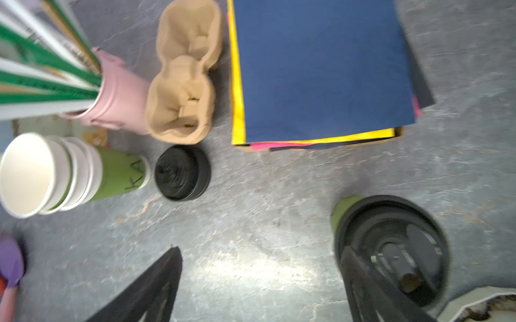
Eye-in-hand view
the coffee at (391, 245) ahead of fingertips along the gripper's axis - 3.8 centimetres
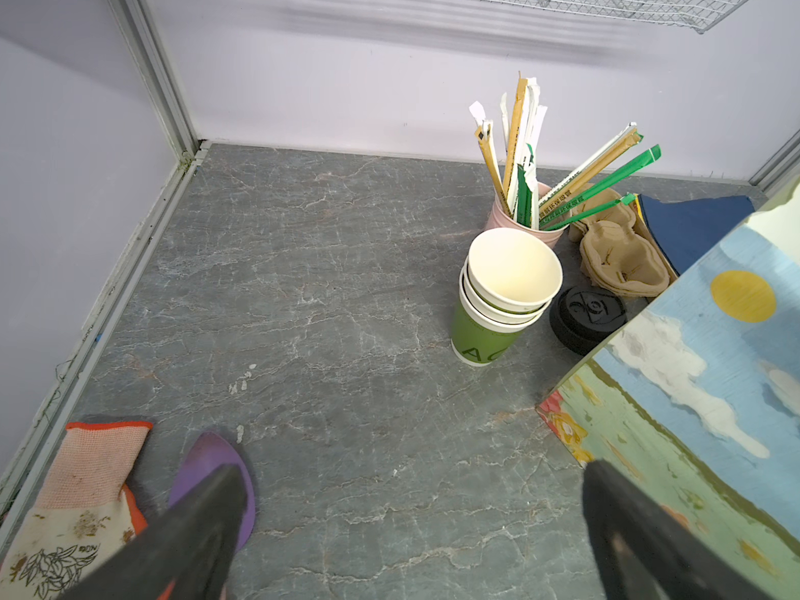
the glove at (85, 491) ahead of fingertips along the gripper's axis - 13.4 centimetres
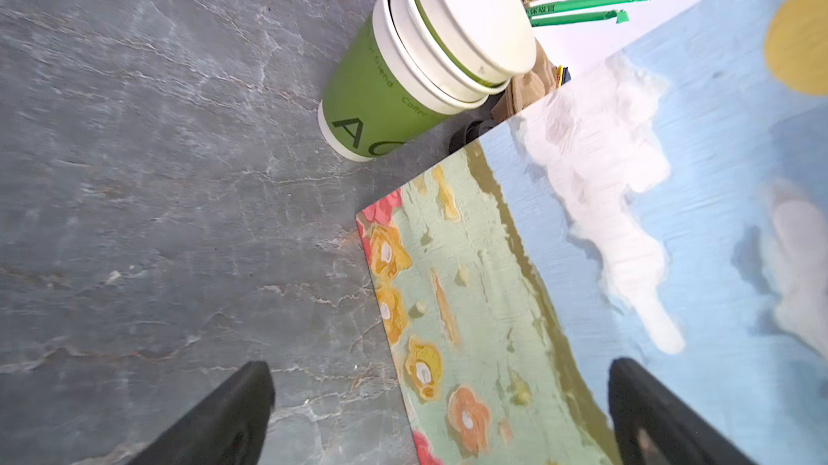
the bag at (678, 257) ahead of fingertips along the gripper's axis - 3.4 centimetres
